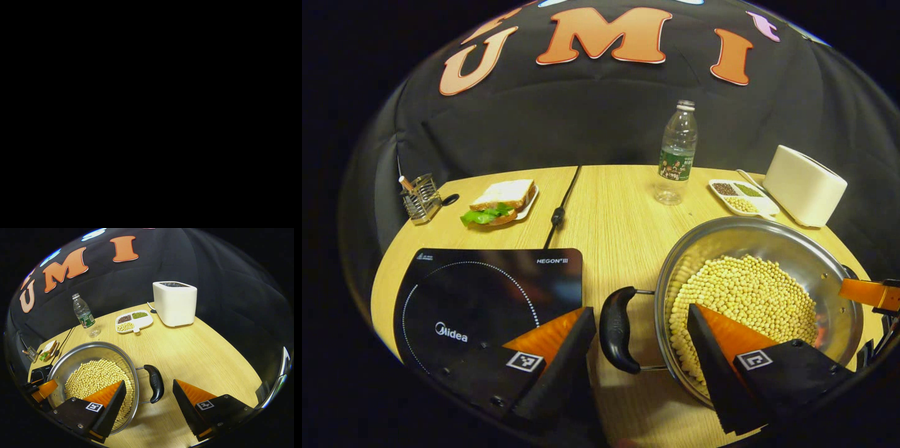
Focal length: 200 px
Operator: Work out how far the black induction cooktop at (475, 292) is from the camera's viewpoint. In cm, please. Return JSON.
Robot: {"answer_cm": 16.8}
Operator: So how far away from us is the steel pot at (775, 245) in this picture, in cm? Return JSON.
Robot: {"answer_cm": 19.5}
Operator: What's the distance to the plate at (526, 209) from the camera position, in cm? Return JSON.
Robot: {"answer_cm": 35.8}
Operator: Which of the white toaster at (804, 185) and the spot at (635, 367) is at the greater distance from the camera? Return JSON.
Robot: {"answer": "white toaster at (804, 185)"}
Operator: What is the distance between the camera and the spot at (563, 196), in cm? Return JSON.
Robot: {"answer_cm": 41.4}
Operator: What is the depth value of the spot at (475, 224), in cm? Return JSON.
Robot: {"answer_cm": 34.3}
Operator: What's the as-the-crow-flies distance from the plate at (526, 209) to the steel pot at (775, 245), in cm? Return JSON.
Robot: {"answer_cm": 41.6}
